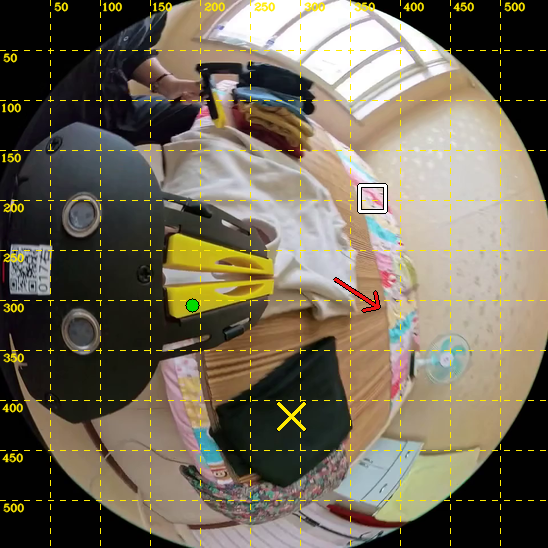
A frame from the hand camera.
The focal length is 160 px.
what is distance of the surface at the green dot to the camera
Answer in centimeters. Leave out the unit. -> 6.6
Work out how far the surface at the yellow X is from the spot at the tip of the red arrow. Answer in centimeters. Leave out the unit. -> 64.7
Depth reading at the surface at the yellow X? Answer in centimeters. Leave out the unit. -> 27.6
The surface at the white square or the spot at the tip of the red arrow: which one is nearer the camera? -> spot at the tip of the red arrow
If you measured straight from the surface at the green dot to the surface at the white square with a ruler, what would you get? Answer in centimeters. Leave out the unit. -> 148.0
